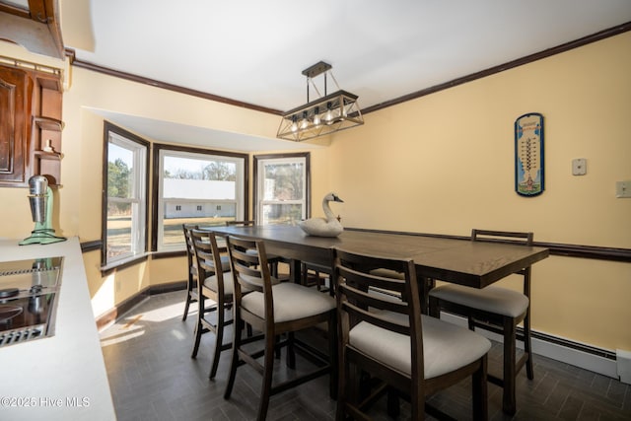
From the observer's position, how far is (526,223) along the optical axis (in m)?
2.47

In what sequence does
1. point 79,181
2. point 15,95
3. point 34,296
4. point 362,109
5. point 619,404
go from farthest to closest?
point 362,109 → point 79,181 → point 15,95 → point 619,404 → point 34,296

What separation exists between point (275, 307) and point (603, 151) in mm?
2561

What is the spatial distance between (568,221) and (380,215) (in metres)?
1.82

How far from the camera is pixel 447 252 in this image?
152 centimetres

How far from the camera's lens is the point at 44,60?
87.4 inches

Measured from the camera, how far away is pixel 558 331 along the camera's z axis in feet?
7.52

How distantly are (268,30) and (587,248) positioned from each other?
2.86 meters

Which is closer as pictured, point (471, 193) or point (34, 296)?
point (34, 296)

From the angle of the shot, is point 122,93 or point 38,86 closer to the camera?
point 38,86

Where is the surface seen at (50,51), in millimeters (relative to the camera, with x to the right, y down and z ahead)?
(-991, -594, 1083)

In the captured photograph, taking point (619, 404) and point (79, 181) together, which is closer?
point (619, 404)

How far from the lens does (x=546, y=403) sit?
1.73m

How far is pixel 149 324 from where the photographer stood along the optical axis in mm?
2801

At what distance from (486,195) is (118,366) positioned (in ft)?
11.0

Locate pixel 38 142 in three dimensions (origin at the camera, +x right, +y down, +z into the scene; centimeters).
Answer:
(-213, -52, 222)

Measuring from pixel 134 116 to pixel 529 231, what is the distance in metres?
3.75

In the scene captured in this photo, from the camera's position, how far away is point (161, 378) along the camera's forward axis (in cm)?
196

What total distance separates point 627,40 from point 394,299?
2668 millimetres

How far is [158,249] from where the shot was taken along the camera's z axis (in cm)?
375

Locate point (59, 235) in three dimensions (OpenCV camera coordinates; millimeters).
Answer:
(-2104, 203, 2379)

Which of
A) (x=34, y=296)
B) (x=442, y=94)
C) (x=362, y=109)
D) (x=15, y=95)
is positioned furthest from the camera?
(x=362, y=109)

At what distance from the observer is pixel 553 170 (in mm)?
2330
